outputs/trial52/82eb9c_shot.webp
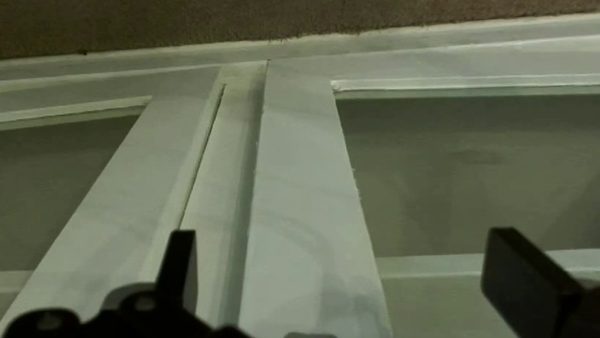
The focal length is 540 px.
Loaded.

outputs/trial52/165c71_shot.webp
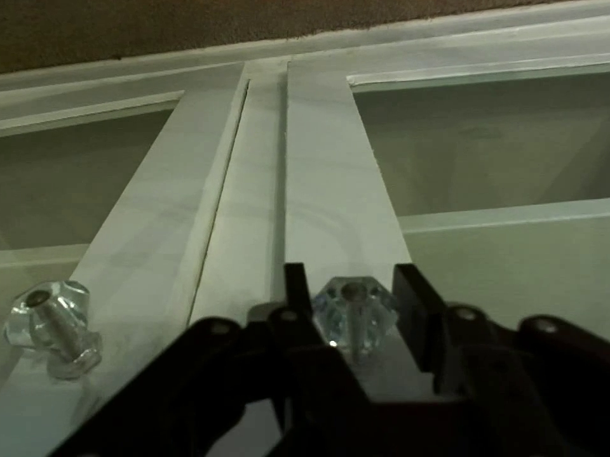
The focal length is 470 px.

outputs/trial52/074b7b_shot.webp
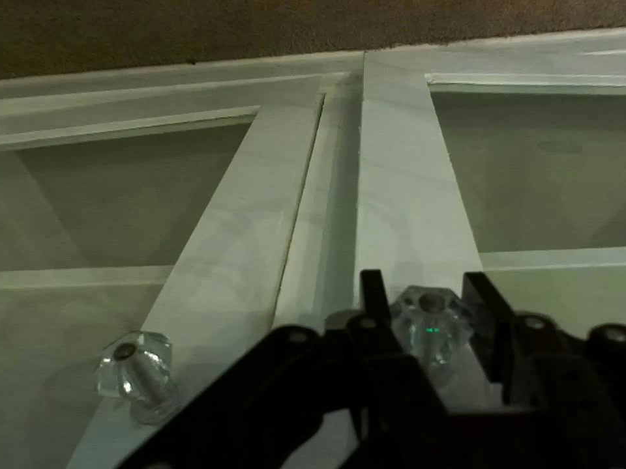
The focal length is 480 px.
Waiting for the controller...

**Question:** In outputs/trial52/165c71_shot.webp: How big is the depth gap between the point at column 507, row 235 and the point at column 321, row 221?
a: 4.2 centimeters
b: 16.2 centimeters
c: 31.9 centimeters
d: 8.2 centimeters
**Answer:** d

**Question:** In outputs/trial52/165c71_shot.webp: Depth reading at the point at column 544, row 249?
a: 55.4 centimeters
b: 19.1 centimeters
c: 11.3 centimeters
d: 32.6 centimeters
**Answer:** d

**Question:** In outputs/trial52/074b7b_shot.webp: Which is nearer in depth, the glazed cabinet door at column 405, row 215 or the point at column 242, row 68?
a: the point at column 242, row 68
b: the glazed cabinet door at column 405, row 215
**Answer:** b

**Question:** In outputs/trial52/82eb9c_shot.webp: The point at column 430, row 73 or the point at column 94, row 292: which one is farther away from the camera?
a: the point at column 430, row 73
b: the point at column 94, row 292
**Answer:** a

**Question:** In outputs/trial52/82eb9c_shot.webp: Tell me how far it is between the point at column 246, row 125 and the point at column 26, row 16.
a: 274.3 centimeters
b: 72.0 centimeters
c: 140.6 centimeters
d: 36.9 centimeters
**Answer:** d

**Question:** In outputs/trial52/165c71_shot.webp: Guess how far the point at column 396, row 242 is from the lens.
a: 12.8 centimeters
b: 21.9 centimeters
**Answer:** b

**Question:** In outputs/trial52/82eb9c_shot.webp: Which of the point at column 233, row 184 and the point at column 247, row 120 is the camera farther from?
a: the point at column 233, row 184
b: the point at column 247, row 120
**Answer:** b

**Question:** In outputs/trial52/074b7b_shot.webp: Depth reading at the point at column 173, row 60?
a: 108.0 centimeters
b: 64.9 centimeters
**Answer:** b

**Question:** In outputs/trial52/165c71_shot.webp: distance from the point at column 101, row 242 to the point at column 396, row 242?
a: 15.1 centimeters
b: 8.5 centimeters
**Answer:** a

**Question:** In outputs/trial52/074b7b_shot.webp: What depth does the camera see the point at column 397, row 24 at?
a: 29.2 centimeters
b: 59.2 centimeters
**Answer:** b

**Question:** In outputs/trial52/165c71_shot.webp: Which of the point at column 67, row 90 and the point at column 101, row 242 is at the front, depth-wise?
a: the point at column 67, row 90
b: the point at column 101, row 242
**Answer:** b

